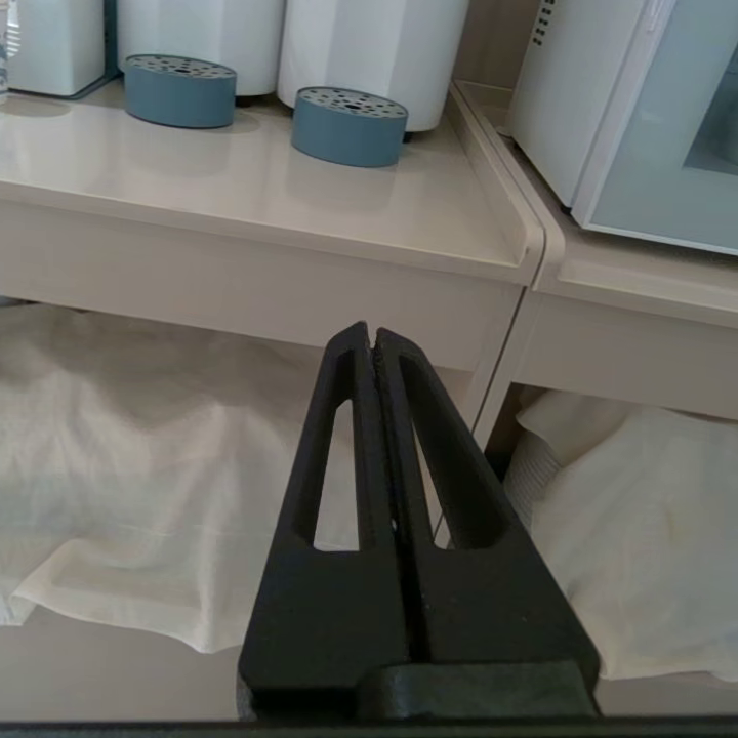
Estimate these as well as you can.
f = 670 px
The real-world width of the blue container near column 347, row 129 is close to 113 mm.
